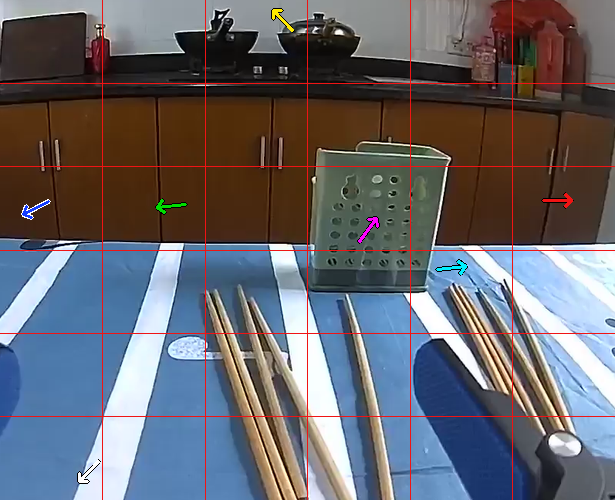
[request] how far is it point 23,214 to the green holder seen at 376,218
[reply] The distance from point 23,214 to the green holder seen at 376,218 is 4.9 ft.
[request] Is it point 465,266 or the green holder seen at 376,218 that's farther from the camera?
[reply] Of point 465,266 and the green holder seen at 376,218, the one with the larger depth is point 465,266.
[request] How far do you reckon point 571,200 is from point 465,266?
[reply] The distance from point 571,200 to point 465,266 is 5.2 ft.
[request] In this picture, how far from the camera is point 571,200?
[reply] From the lens, point 571,200 is about 6.0 ft away.
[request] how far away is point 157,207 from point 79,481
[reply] In the real scene, point 79,481 and point 157,207 are separated by 4.6 ft, point to point.
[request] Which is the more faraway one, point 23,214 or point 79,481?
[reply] Between point 79,481 and point 23,214, the one that lies farther from the camera is point 23,214.
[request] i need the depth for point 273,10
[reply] Along the camera's viewing axis, point 273,10 is 6.1 ft out.
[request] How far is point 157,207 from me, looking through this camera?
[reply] Point 157,207 has a depth from the camera of 5.1 ft.
